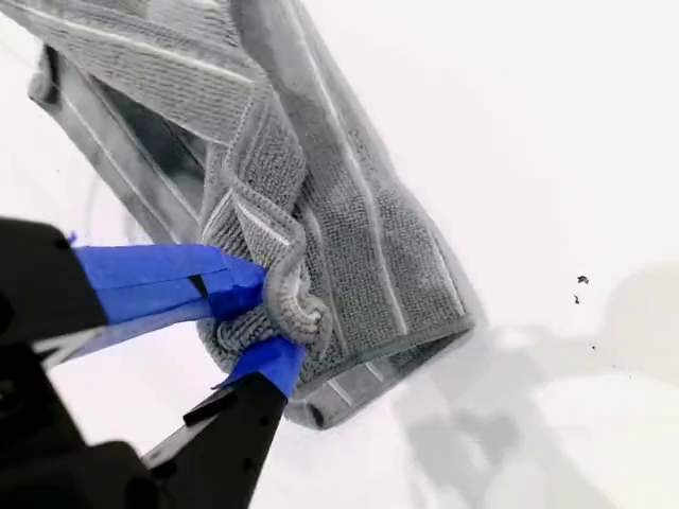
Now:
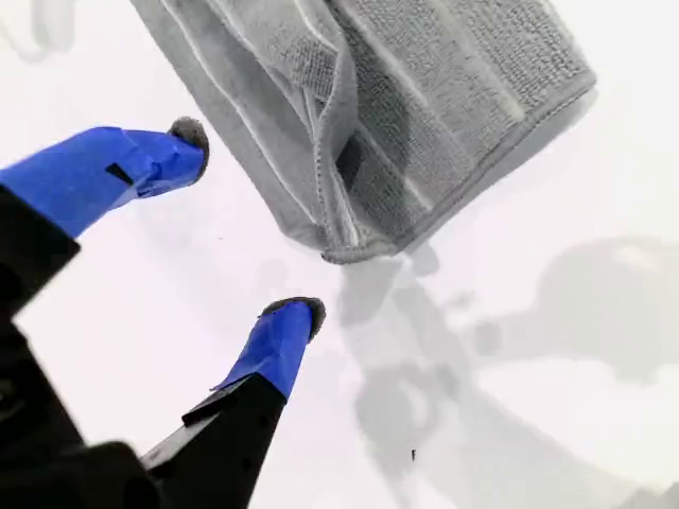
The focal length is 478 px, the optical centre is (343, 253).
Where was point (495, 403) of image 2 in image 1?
out of view
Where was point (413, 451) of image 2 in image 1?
out of view
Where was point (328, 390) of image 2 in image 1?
out of view
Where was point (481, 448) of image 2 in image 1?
out of view
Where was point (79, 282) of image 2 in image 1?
[121, 422]
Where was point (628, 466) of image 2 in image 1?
out of view
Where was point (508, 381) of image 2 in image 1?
out of view
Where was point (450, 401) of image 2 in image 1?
out of view
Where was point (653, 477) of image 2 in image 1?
out of view
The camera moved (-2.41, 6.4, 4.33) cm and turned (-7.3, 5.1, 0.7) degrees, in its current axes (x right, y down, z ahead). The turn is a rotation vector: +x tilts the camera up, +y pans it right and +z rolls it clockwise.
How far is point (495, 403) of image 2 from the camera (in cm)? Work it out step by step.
Same point in image 1: out of view, so can't triangulate
Depth by eye: about 21.1 cm
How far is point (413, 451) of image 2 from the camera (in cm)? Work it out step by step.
Same point in image 1: out of view, so can't triangulate
Depth by eye: about 23.8 cm
